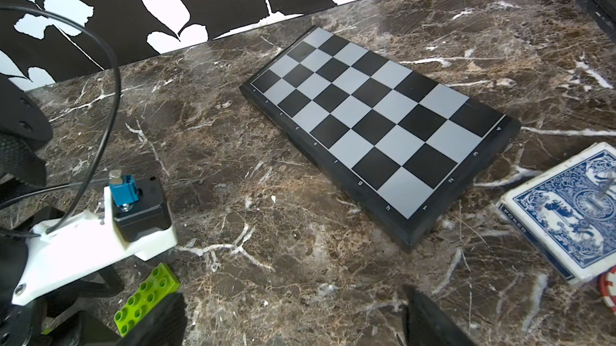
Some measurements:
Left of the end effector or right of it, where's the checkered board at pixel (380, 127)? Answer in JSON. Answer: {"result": "right"}
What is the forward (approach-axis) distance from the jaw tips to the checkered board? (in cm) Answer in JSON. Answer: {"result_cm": 19.1}
